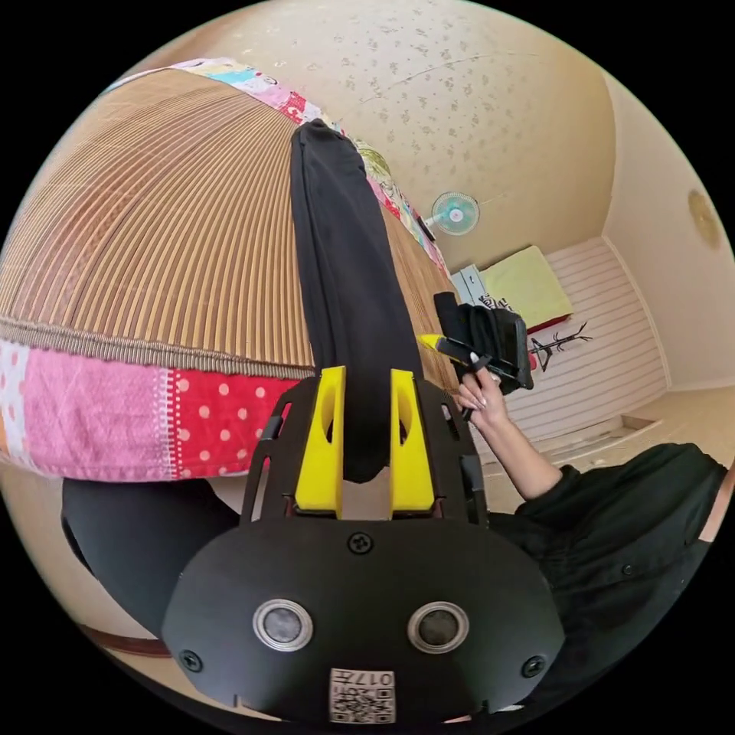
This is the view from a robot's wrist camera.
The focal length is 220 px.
Not the pixel distance, the real one: how far is the point at 535,315 from the point at 285,299? [cm] -> 314.3
Estimate the camera's range to the point at 285,299. [cm] -> 24.3
In this picture, how far from the camera is the point at 552,447? [cm] -> 244.8
From where this photo was taken, how far away is the point at 535,315? [cm] -> 230.3
Compute the depth of the point at 318,330 in camera coordinates. [cm] -> 25.7
In the actual world, the point at 191,379 is how far from the point at 552,447? [cm] -> 379.7
Is the point at 191,379 in excess of 6 centimeters from the lens? (yes/no) -> Yes
